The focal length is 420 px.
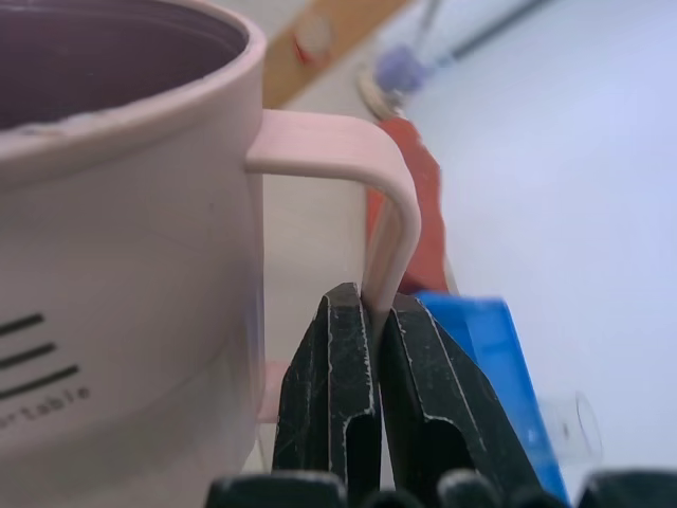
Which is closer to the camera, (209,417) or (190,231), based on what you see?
(190,231)

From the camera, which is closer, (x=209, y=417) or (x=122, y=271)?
(x=122, y=271)

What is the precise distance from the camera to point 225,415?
0.10m

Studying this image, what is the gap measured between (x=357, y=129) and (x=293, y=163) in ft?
0.05

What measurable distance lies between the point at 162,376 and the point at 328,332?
1.29 inches

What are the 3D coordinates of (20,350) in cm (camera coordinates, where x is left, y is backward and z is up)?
(4.6, -6.1, -1.4)

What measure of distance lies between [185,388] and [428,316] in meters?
0.05

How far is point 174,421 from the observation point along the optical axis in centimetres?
8.7

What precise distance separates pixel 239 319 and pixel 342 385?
0.03 metres

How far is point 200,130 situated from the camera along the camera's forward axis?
6.1 cm

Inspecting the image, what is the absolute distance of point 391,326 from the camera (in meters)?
0.07

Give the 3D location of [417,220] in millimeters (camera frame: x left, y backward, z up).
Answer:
(-14, -68, 5)

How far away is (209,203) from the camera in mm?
67

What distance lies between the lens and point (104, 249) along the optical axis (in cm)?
6.4

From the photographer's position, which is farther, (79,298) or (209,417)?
(209,417)

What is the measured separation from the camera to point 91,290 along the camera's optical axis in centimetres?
6.4

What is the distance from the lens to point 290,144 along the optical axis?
6.9 centimetres
